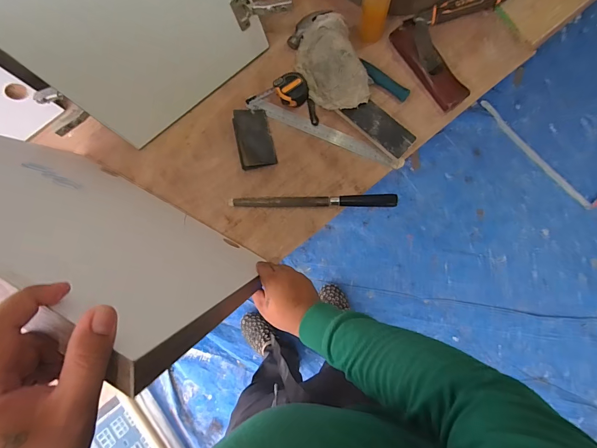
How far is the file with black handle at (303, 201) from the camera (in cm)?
64.9
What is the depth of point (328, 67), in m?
0.632
